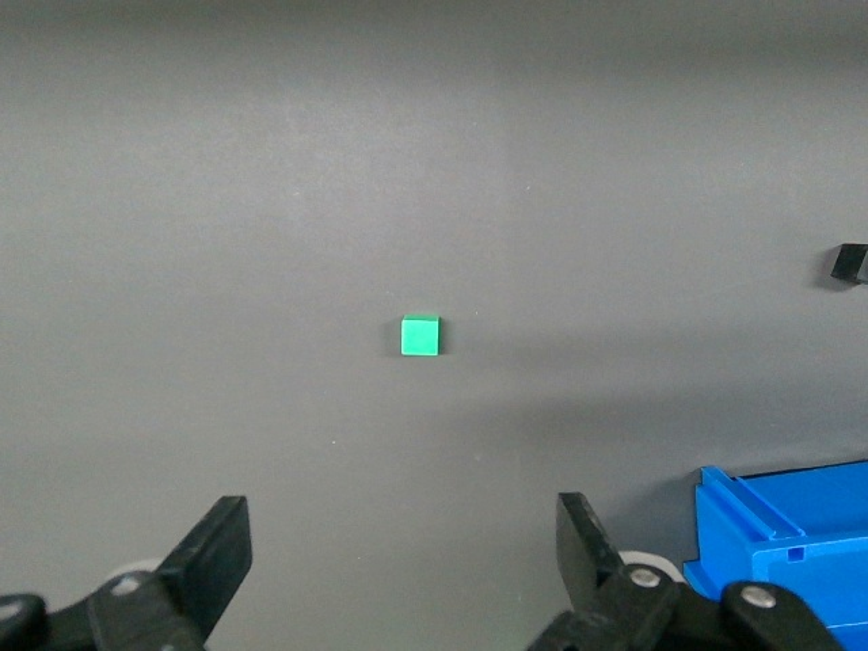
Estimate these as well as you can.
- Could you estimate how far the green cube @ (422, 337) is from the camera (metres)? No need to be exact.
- The green cube @ (422, 337) sits about 0.54 m away.
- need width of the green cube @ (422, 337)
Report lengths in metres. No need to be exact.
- It measures about 0.04 m.
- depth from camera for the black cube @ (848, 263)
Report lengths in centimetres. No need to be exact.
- I'd say 53 cm.
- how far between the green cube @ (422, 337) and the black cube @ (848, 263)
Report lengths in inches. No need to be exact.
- They're about 17 in apart.
